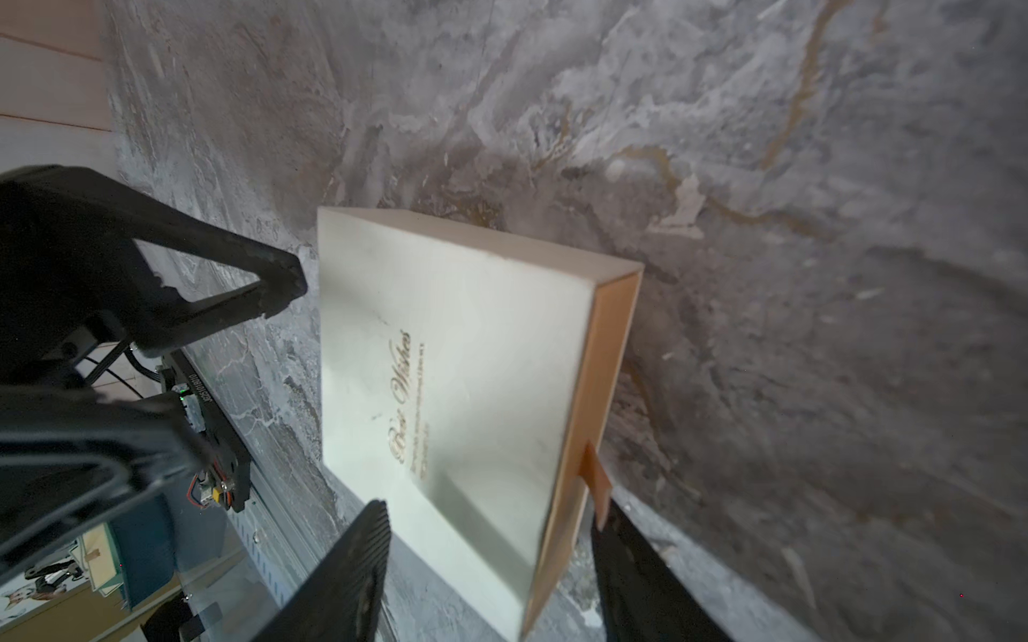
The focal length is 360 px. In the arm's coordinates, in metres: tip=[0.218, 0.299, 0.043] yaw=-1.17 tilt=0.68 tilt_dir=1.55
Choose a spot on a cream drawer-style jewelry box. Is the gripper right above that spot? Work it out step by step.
Cream drawer-style jewelry box: pixel (476, 324)
Spot straight below the gripper: (495, 521)
Offset right in the image ≈ 0.000 m
Offset up in the image ≈ 0.051 m
Image right, in the arm's axes = (cos(yaw), sin(yaw)) = (cos(-1.17), sin(-1.17)) = (0.390, -0.921)
Image up, in the arm's axes = (-sin(yaw), cos(yaw)) = (0.921, 0.390)
Move = offset right × image right + offset up × image up = 0.000 × (0.390, -0.921) + 0.051 × (0.921, 0.390) = (0.047, 0.020) m
Target = tip + move = (0.218, 0.299) + (0.047, 0.020) = (0.265, 0.319) m
Length of the move = √(0.047² + 0.020²) = 0.051 m
Lined up (within 0.02 m)? 0.051 ≥ 0.02, so no
